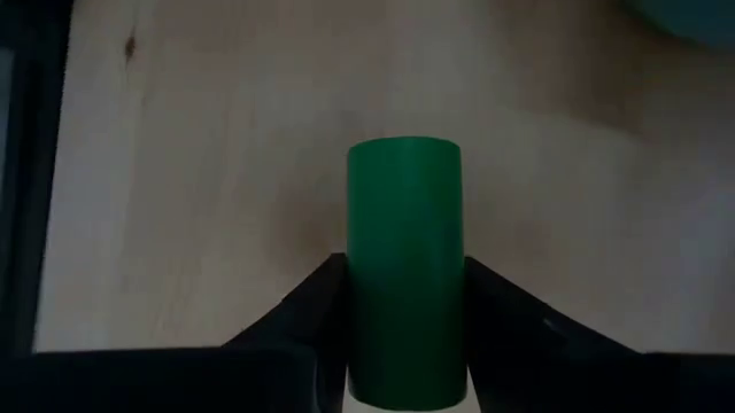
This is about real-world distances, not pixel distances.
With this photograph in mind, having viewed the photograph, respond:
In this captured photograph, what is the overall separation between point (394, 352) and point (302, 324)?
0.028 m

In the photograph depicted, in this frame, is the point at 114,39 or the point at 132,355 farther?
the point at 114,39

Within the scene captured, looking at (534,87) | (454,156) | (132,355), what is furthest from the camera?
(534,87)

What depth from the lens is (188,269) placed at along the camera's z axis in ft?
0.478

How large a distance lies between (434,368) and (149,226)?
0.121m

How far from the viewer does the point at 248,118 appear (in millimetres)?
137

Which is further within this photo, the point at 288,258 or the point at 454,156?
the point at 288,258

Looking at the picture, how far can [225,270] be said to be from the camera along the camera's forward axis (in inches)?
5.69

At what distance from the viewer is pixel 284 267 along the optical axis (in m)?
0.143

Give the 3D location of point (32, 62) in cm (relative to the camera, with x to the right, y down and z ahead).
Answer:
(-12.6, -5.5, 13.8)

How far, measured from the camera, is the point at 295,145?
0.137 m

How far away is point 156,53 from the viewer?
13.7 cm

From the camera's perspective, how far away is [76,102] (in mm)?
142

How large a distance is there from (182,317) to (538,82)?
0.527 feet

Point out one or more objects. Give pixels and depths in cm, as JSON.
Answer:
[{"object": "green cylinder", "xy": [404, 270], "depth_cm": 8.7}]

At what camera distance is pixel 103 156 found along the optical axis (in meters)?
0.143

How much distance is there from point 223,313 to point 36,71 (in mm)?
116

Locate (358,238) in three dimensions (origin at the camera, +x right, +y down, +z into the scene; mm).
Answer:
(-3, 7, 92)
